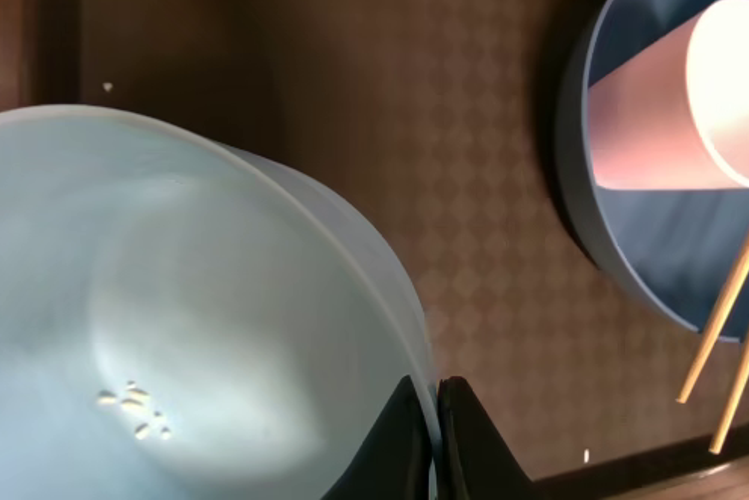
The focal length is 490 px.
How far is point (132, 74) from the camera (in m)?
0.184
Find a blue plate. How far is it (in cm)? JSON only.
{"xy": [660, 237], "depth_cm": 28.3}
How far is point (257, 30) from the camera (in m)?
0.204
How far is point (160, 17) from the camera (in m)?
0.190
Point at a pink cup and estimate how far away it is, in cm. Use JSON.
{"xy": [728, 68], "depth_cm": 21.9}
